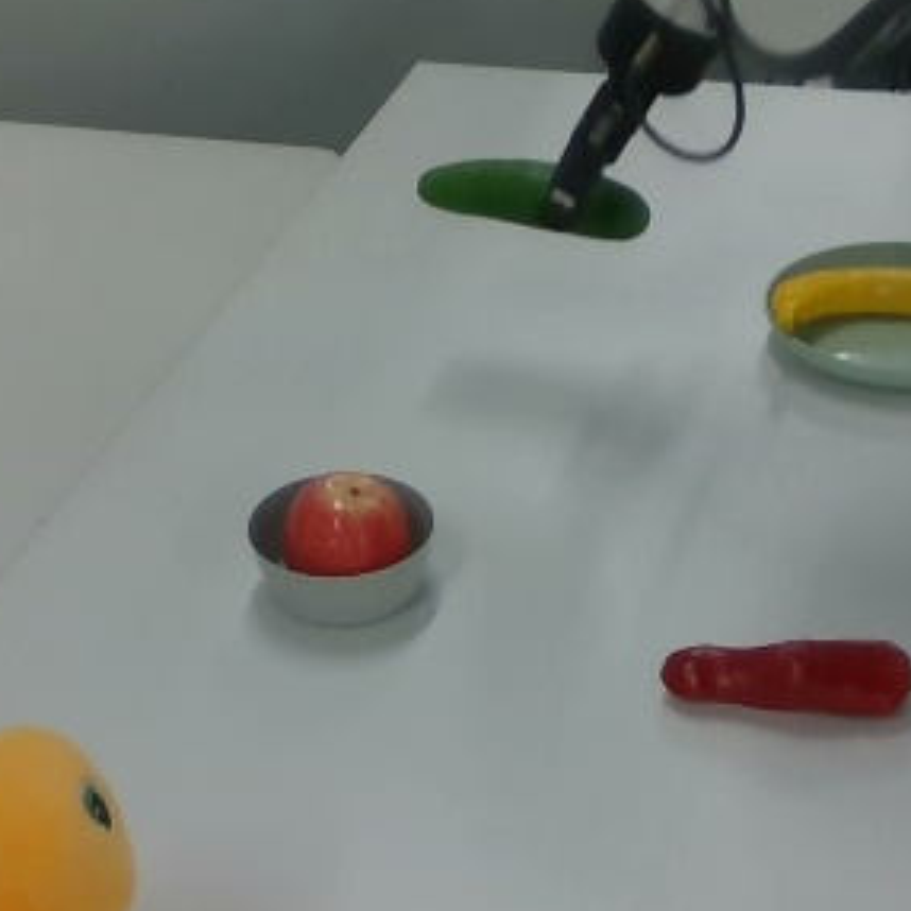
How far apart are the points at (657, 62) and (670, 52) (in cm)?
1.1
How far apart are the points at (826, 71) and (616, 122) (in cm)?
21.0
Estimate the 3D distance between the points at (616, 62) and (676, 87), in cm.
4.2
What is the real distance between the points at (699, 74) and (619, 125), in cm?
5.8
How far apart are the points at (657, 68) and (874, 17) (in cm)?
20.9
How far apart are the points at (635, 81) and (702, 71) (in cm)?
4.3
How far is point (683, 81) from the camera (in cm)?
122.8
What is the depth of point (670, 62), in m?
1.213
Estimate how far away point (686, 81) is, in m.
1.228
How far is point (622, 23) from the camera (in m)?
1.218
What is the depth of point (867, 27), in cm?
103.0
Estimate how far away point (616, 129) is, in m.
1.255
